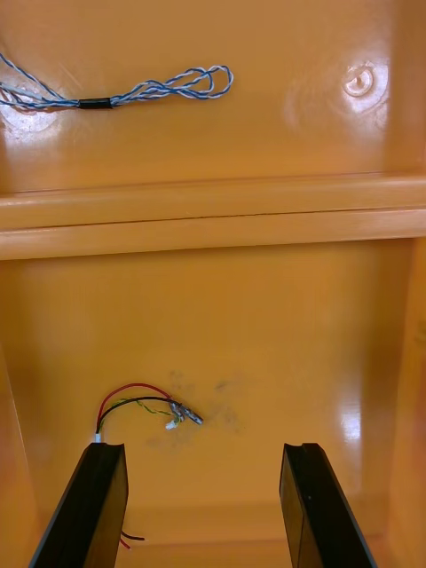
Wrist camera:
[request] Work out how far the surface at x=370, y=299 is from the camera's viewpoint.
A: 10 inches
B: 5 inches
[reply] A
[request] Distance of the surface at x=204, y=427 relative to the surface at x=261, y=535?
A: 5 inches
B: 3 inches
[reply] A
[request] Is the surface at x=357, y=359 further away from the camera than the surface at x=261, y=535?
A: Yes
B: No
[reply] B
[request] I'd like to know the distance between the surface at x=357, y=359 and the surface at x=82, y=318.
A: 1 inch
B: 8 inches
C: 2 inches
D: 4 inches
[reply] B
